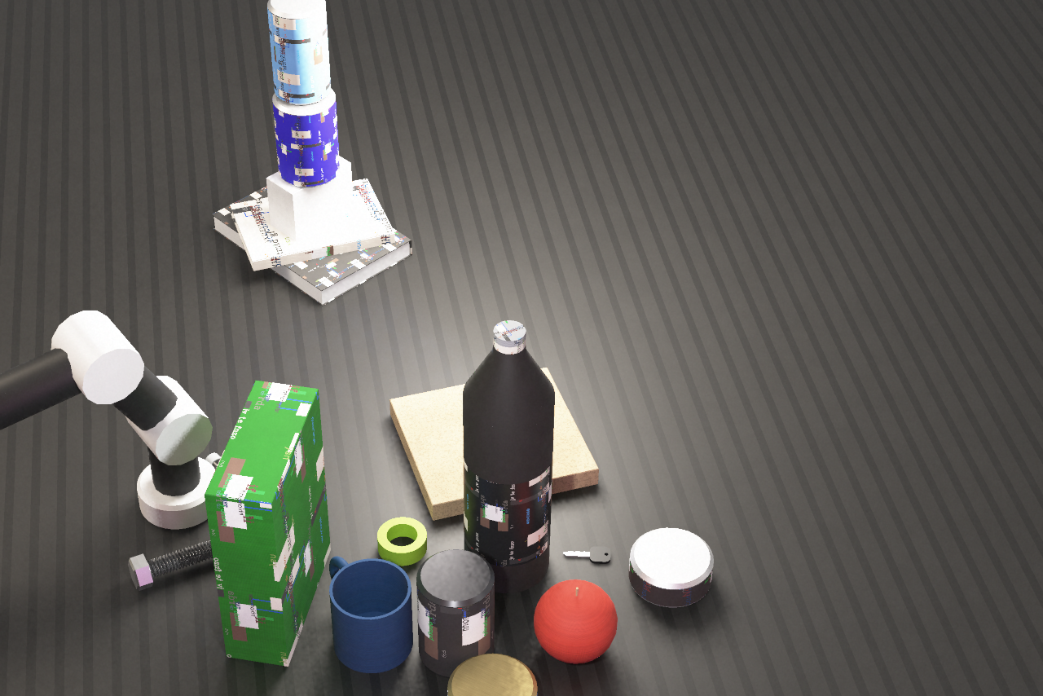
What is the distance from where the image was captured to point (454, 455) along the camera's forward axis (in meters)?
1.995

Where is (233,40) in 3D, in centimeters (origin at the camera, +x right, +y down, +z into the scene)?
(-41.8, -44.7, 268.4)

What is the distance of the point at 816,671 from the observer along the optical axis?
1806mm

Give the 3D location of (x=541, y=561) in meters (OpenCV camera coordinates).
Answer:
(0.020, 0.217, 1.873)

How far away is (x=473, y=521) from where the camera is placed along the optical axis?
1831 mm

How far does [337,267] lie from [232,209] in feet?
0.551

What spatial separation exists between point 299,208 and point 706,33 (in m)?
0.786

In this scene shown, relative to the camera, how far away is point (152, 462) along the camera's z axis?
1906 mm

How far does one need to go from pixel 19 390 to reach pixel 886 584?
88.6cm

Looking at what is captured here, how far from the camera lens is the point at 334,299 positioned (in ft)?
7.327

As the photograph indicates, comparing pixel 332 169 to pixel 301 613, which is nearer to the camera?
pixel 301 613

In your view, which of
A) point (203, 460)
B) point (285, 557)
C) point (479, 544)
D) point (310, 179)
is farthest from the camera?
point (310, 179)

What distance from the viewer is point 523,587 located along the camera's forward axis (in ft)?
6.157

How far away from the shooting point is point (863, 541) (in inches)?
76.36

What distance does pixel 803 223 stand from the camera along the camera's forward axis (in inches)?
93.06

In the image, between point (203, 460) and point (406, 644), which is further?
point (203, 460)

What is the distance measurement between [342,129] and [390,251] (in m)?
0.315

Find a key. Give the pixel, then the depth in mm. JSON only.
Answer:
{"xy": [593, 554], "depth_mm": 1915}

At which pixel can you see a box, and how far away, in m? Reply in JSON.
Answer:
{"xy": [309, 204], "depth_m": 2.239}
